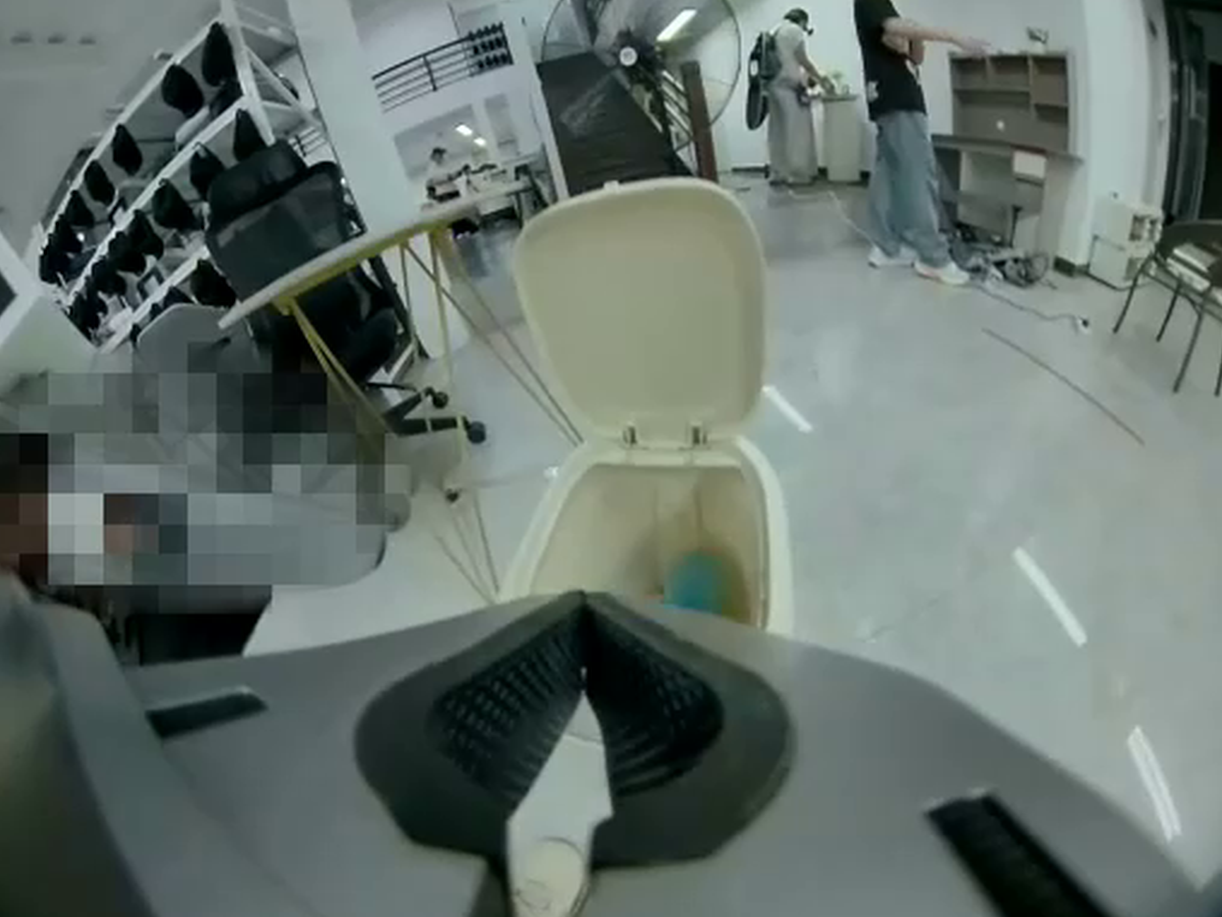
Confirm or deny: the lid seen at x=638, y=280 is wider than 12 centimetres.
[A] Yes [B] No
A
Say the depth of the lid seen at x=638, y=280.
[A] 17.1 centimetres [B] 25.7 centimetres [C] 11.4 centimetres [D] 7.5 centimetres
B
